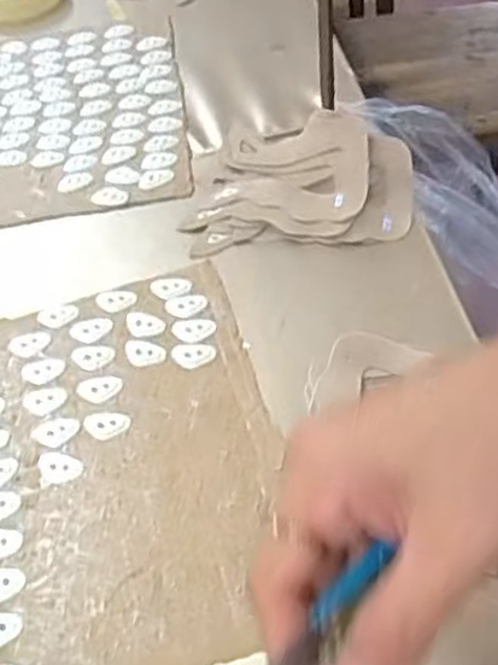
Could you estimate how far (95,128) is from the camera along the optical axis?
0.596 meters

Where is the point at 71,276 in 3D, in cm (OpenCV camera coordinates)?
(-11.8, -3.7, 50.8)

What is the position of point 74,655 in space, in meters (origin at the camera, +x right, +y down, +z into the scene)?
(-0.082, 0.152, 0.355)

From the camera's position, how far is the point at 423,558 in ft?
0.666

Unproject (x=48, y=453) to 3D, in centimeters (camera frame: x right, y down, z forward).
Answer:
(-11.2, 6.7, 42.2)

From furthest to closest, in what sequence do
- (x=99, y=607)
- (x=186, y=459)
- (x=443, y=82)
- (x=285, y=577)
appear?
1. (x=443, y=82)
2. (x=186, y=459)
3. (x=99, y=607)
4. (x=285, y=577)

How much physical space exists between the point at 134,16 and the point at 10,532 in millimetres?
490

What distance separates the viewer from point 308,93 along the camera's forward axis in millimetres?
592

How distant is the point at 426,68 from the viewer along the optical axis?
0.981m

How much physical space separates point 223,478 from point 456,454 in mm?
215

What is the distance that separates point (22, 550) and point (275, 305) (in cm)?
20.2

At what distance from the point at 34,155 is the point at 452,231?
0.315m

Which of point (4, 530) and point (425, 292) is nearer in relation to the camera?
point (4, 530)

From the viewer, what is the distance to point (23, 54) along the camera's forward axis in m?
0.668

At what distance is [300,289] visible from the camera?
1.564 ft

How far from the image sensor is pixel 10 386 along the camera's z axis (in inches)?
17.76

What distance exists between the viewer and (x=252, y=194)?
521mm

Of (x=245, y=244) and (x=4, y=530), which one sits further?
(x=245, y=244)

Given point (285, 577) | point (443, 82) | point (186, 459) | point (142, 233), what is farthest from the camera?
point (443, 82)

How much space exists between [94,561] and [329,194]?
0.902 ft

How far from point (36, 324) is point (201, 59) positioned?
291 mm

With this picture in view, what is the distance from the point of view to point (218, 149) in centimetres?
57.0

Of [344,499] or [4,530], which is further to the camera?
[4,530]
